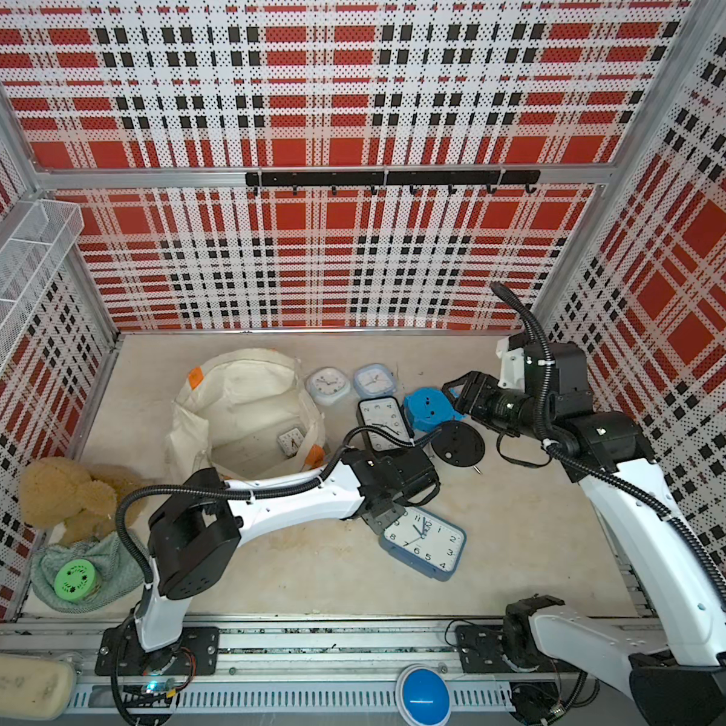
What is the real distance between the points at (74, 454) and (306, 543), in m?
0.592
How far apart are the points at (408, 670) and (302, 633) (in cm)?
18.2
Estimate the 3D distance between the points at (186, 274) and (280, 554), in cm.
71.0
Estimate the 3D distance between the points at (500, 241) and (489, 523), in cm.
64.9
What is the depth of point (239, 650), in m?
0.760
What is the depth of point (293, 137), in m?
0.866
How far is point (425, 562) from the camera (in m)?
0.812
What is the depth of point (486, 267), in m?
1.127
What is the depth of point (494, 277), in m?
1.148
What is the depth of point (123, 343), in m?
1.228
